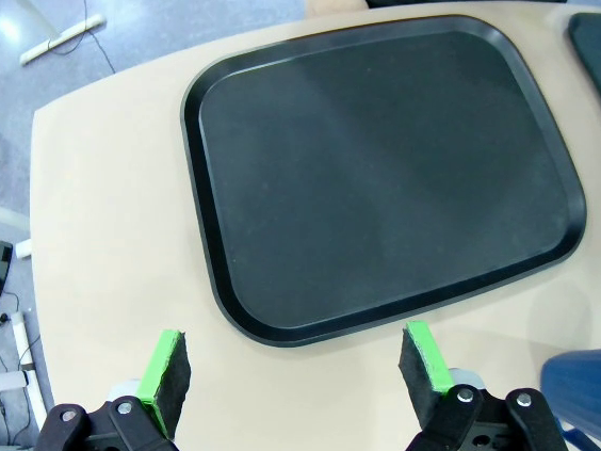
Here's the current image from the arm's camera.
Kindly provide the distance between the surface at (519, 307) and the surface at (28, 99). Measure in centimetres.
196.6 centimetres
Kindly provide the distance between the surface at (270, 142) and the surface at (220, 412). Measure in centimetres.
23.0 centimetres
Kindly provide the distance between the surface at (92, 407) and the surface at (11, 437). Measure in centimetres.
142.0 centimetres
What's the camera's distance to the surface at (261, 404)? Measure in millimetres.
284 millimetres
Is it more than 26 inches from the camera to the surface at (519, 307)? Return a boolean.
False
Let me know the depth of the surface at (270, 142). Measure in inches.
12.9 inches
